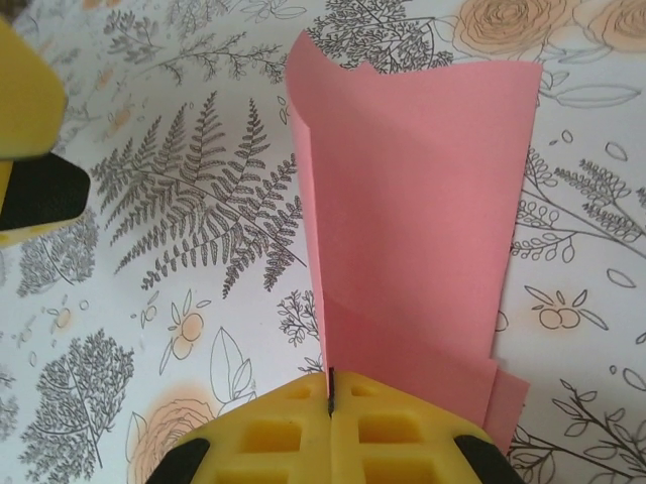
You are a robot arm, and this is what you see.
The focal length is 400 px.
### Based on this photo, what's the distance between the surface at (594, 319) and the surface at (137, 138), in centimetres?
22.3 cm.

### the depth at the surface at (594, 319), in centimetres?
9.5 cm.

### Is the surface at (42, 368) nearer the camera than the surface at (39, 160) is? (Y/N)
N.

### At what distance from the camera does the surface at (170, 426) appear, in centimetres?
13.5 cm.

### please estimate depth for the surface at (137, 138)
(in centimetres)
21.8 cm.

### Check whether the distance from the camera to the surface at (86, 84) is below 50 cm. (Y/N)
Y.

